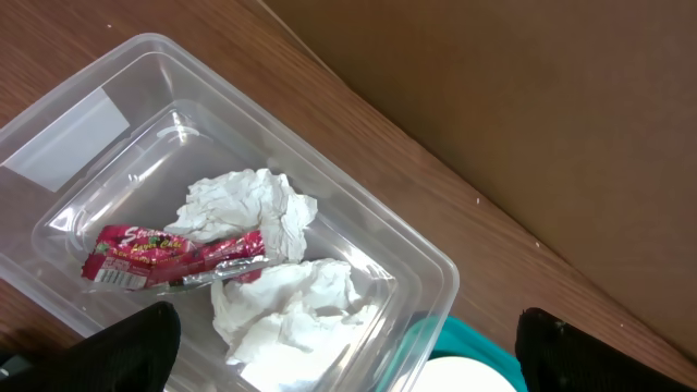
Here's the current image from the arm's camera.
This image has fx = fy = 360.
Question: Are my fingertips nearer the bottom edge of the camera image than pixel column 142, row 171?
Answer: Yes.

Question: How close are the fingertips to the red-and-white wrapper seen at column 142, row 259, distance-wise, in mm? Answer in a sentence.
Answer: From the end effector fingertips to the red-and-white wrapper it is 256 mm.

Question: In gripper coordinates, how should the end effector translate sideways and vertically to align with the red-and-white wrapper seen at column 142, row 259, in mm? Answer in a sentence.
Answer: The in-plane displacement from the gripper axis to the red-and-white wrapper seen at column 142, row 259 amounts to 169 mm left and 100 mm down.

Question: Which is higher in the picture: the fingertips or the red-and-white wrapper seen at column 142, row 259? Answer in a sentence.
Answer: The red-and-white wrapper seen at column 142, row 259 is higher in the picture.

